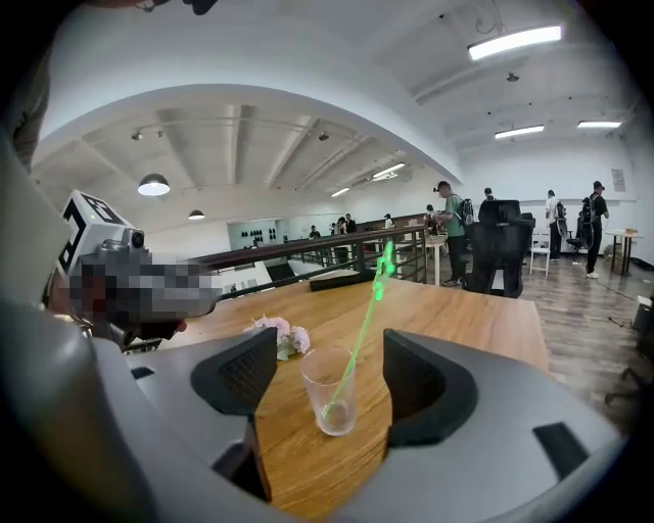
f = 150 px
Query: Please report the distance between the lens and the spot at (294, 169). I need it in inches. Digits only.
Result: 187.8
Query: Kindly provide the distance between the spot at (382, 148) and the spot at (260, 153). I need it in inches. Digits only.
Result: 136.7
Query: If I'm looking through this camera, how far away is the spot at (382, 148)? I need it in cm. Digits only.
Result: 360.8
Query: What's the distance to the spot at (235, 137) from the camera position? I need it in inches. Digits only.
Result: 104.1
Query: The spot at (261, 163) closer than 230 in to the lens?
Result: Yes.
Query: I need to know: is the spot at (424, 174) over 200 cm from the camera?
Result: Yes.
